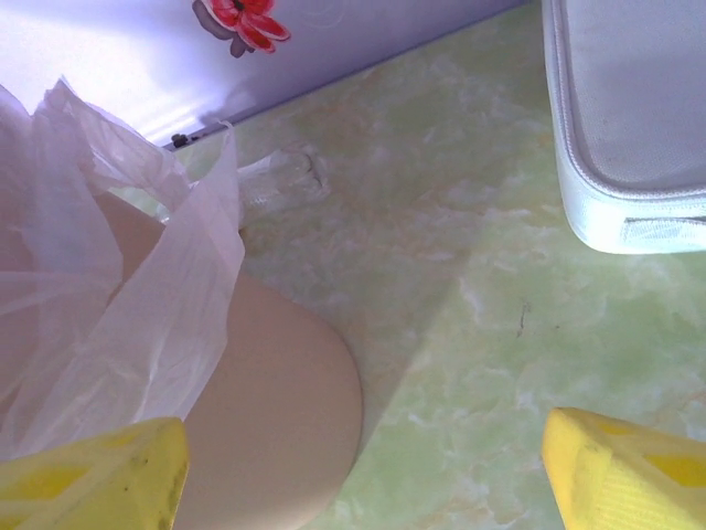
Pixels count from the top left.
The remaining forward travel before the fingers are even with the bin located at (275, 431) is 4.1 inches.
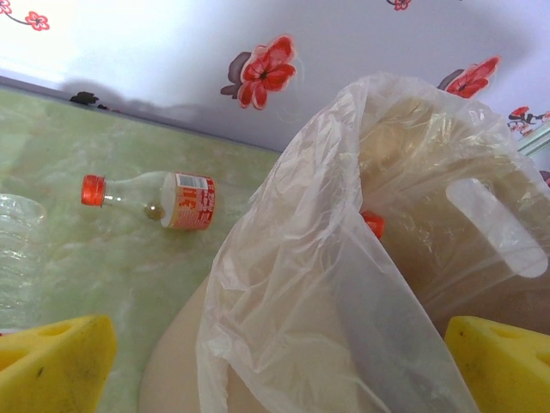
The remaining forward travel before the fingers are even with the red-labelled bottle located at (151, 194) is 10.2 inches.
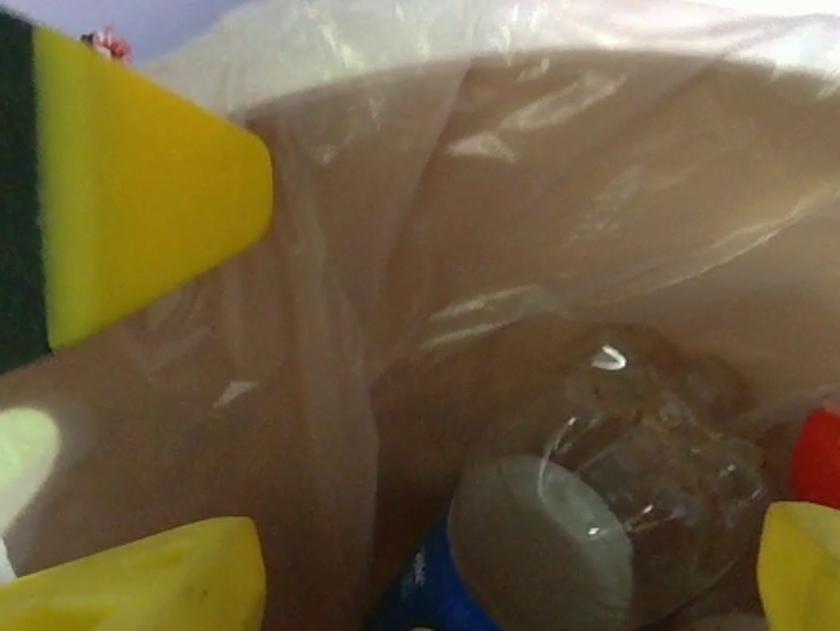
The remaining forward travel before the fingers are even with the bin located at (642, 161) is 2.6 inches.
